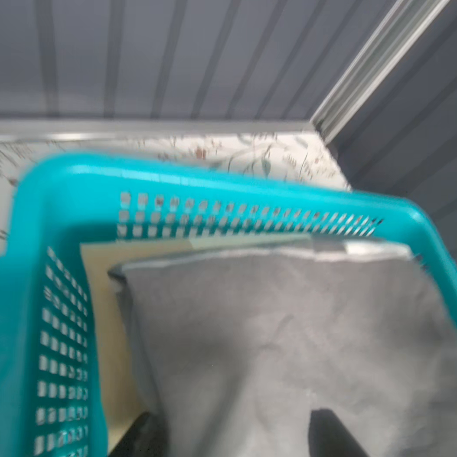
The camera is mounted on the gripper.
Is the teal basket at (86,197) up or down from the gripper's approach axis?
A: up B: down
A
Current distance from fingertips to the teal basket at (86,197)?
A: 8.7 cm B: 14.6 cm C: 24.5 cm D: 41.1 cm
B
